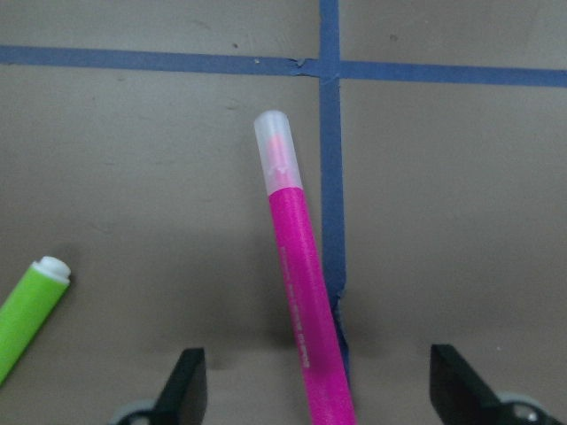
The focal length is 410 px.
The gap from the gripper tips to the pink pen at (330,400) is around 1.6 centimetres.
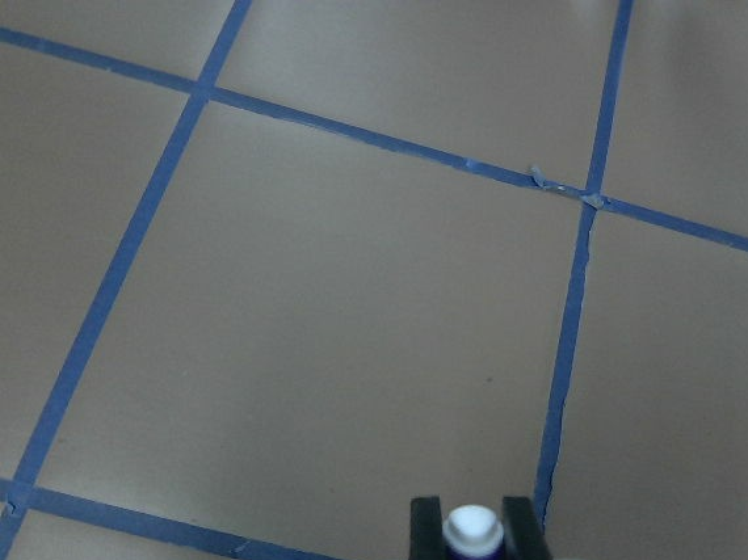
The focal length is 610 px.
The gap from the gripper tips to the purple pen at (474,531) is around 2.5 centimetres.
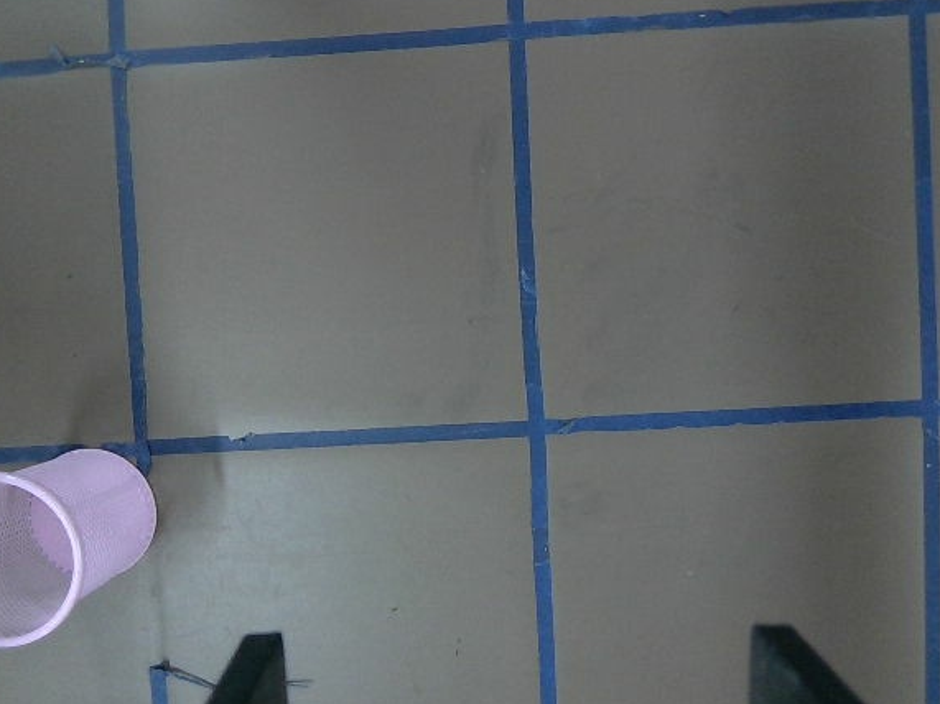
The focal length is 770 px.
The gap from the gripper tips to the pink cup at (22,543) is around 41.6 centimetres.
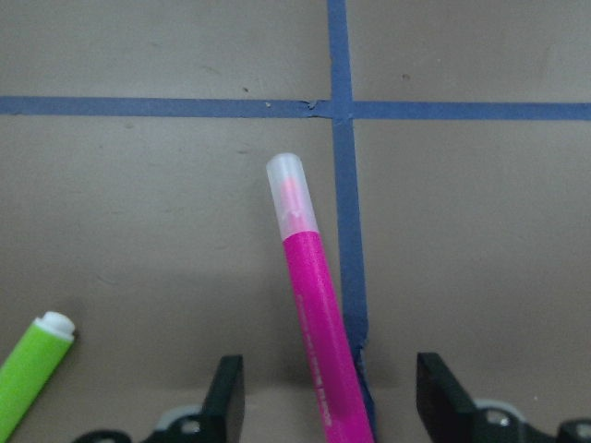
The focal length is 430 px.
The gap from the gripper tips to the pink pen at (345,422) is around 1.8 centimetres.
